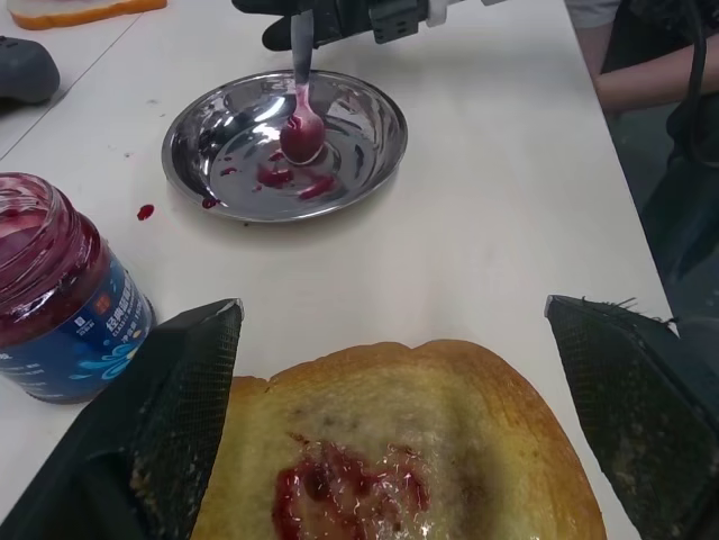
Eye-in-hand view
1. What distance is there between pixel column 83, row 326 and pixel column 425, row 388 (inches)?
Looks like 4.9 inches.
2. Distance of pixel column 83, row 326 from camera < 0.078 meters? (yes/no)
No.
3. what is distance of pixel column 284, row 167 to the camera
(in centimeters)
Around 27.4 centimeters.
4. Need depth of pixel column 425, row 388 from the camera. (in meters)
Roughly 0.164 meters from the viewpoint.
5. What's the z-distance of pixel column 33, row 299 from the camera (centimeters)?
Maybe 14.0 centimeters.
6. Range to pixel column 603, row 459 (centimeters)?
Roughly 8.1 centimeters.
